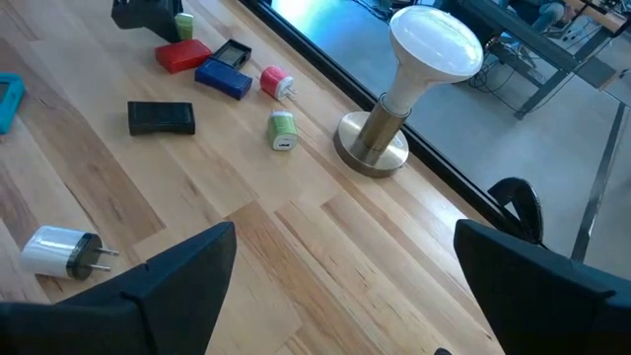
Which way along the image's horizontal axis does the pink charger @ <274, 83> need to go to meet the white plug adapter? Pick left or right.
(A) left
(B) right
(A) left
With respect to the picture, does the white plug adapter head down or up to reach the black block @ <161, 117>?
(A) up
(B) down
(A) up
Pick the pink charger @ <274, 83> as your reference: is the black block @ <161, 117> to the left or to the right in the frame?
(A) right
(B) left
(B) left
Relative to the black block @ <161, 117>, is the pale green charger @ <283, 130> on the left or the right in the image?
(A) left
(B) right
(B) right
